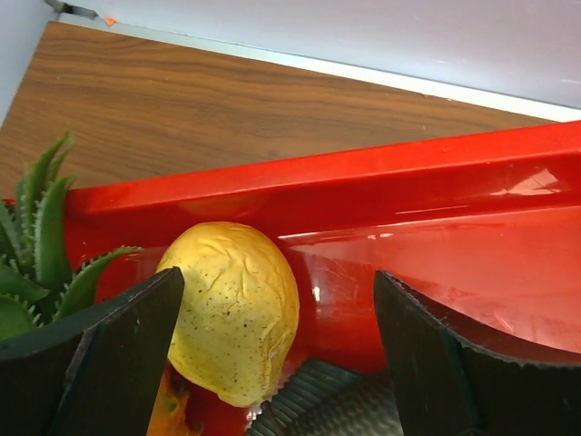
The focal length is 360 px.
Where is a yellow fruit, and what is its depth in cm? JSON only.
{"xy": [237, 324], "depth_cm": 14.8}
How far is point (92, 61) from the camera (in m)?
0.280
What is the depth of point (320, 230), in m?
0.214
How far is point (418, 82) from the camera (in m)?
0.227
